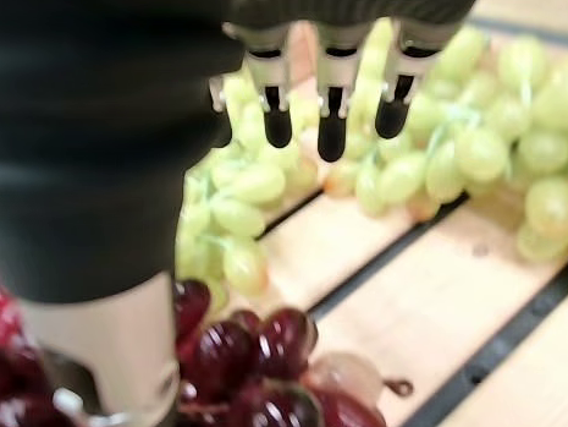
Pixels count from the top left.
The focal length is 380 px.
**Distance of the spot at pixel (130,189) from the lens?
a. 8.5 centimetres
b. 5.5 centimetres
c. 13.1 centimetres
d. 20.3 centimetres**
b.

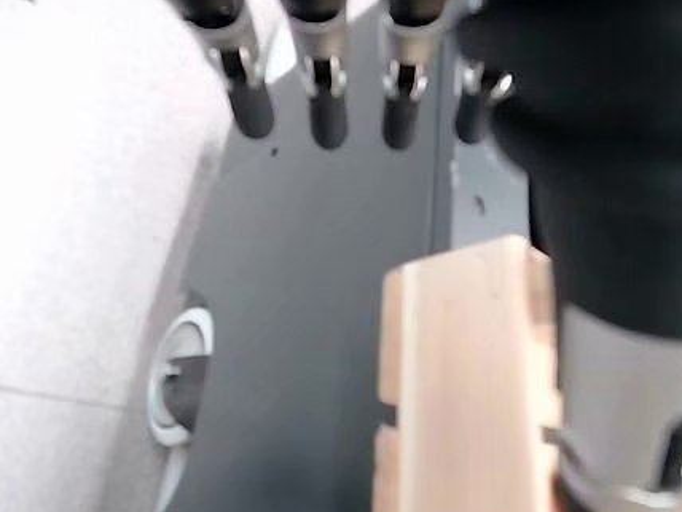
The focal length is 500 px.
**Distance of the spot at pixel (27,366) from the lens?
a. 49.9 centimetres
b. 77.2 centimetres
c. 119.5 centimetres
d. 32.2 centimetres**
a.

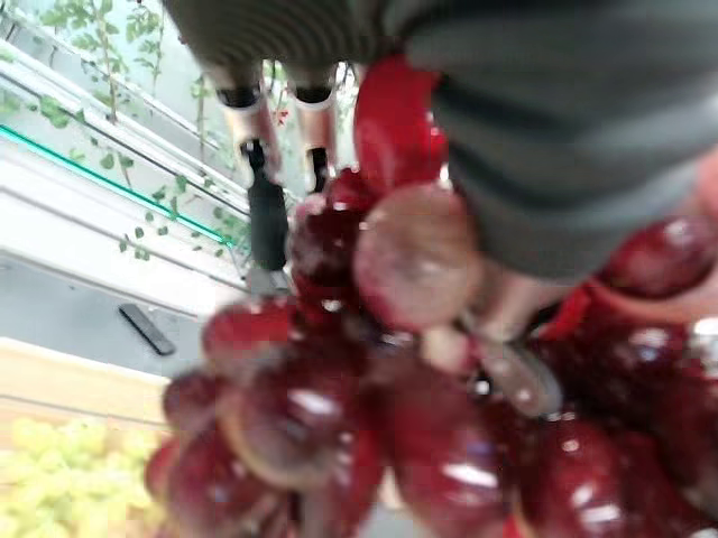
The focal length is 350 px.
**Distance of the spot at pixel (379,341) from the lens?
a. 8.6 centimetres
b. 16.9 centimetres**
a.

